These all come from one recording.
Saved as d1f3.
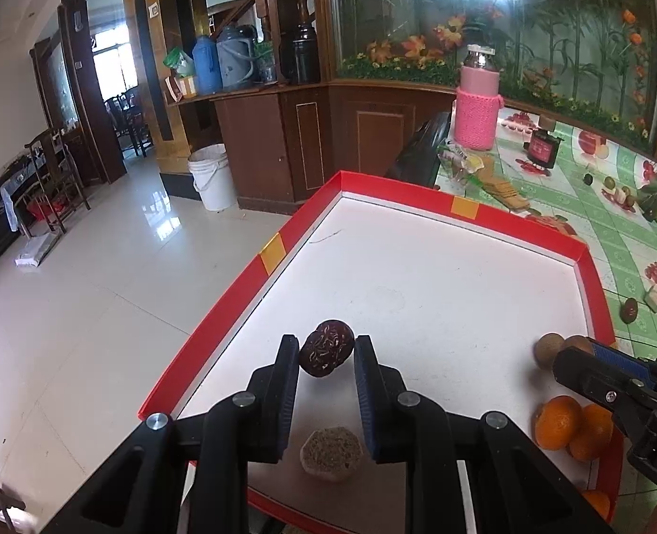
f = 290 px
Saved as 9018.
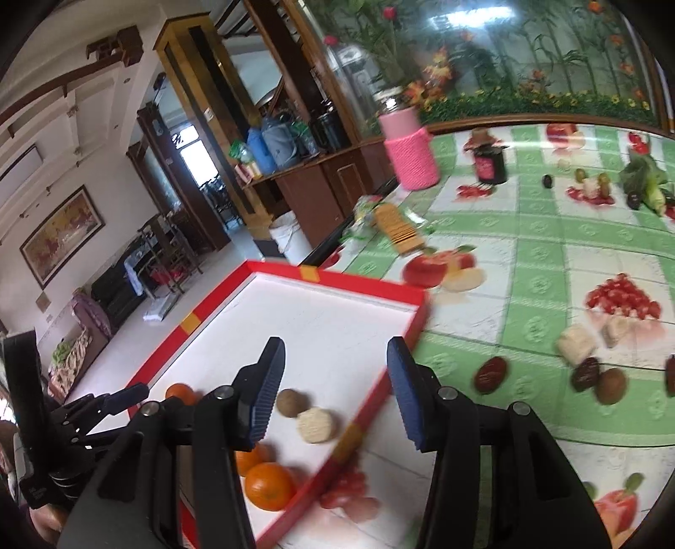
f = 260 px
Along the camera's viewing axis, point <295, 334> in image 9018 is 24.4 cm out.
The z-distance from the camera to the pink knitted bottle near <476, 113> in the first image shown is 38.2 cm.
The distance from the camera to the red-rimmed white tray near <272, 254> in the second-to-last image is 19.8 cm.
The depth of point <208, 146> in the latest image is 185.5 cm.
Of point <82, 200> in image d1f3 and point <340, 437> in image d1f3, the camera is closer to point <340, 437> in image d1f3.
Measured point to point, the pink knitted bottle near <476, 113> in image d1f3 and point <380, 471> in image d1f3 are 48.8 cm apart.
